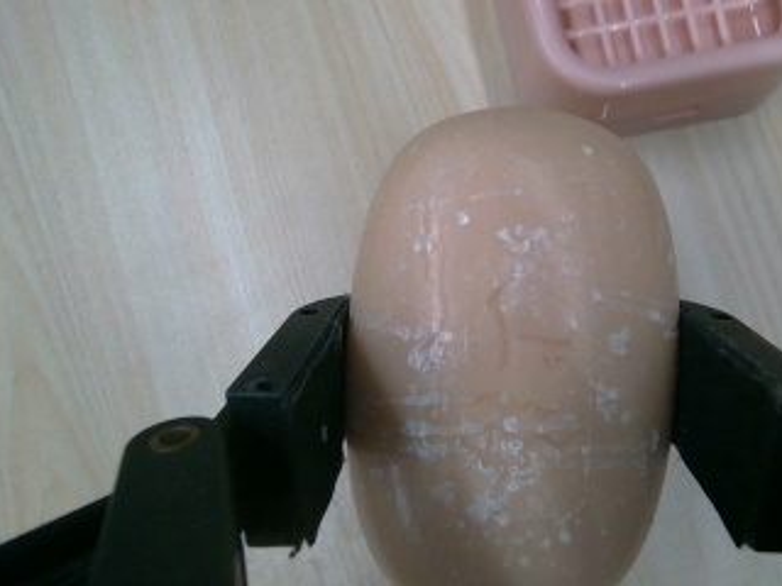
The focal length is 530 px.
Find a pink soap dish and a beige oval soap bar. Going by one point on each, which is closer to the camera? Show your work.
Pink soap dish: at (646, 67), depth: about 13.7 cm
Beige oval soap bar: at (514, 306), depth: about 7.1 cm
Compare the depths: 7.1 < 13.7
Closer: beige oval soap bar
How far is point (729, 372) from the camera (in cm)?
7.3
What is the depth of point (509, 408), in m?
0.071
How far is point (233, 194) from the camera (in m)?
0.169
